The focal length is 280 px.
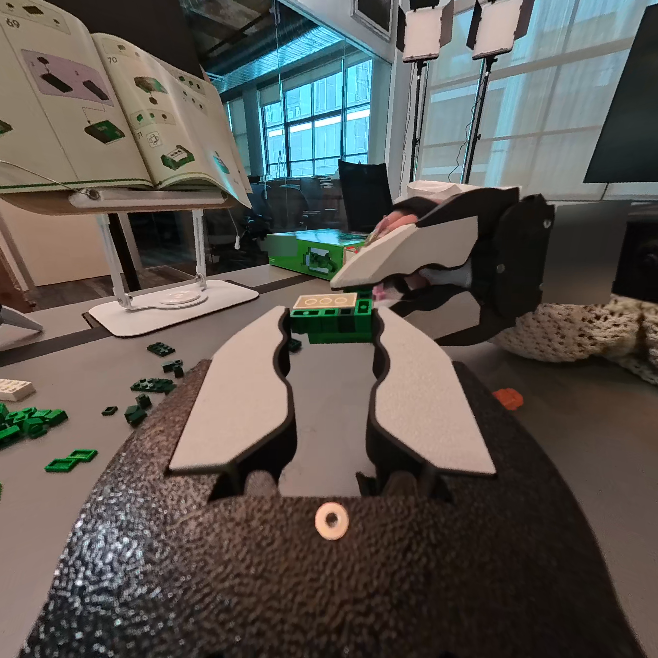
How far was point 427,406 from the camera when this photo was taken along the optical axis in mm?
77

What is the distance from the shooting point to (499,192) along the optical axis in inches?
6.25

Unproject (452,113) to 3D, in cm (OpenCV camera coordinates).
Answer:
(165.0, -286.9, 367.7)

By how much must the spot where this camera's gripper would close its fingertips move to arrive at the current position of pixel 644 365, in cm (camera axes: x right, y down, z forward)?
(30.8, 4.5, 12.6)

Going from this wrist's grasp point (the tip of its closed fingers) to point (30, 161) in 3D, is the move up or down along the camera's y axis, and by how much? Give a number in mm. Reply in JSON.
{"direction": "up", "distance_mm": 156}

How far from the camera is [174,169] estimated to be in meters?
0.358

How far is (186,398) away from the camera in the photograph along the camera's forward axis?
7.8 centimetres

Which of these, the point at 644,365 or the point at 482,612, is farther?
the point at 644,365

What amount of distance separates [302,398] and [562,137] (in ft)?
14.671

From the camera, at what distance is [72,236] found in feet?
9.258

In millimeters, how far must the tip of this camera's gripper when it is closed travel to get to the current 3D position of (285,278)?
491

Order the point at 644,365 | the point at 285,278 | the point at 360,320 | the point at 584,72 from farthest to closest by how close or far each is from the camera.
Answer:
the point at 584,72, the point at 285,278, the point at 644,365, the point at 360,320

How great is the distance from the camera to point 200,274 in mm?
519

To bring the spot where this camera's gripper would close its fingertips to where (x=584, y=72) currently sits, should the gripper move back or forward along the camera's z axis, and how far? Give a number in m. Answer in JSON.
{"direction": "forward", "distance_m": 2.700}

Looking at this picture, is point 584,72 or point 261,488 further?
point 584,72

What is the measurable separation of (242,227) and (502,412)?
11.559ft

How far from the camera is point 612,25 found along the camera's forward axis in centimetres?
263.7

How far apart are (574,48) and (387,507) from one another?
474.4cm

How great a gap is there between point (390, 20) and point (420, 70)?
279.7cm

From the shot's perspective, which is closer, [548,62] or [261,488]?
[261,488]

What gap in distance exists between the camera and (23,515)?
0.158m

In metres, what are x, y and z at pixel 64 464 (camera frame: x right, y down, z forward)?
(-0.178, 0.091, 0.186)

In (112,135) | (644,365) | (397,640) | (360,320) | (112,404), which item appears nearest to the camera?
(397,640)

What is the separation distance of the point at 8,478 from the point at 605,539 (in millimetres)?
357

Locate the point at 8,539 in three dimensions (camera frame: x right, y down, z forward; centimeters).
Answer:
(-17.1, 11.2, 14.7)

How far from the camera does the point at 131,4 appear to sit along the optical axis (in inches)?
14.41

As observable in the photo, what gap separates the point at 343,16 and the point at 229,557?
435.5 centimetres
